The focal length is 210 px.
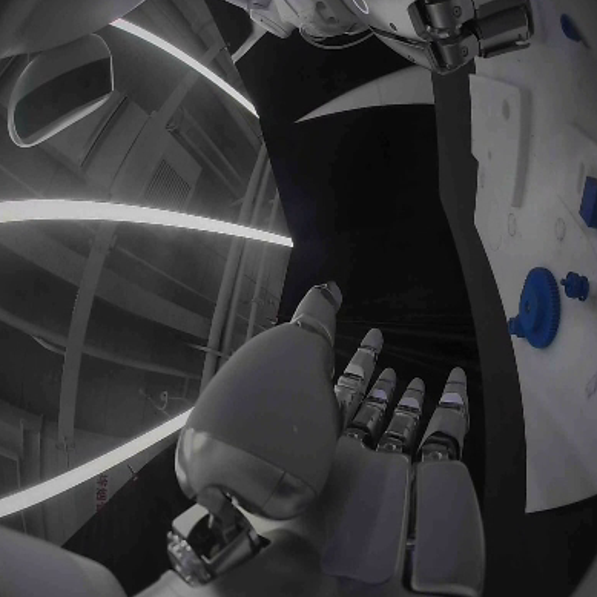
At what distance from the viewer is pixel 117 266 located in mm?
1587

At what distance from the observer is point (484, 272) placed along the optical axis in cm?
25.4

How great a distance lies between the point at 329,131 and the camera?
124.0 cm

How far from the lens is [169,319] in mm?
1943

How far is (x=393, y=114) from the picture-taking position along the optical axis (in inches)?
37.69
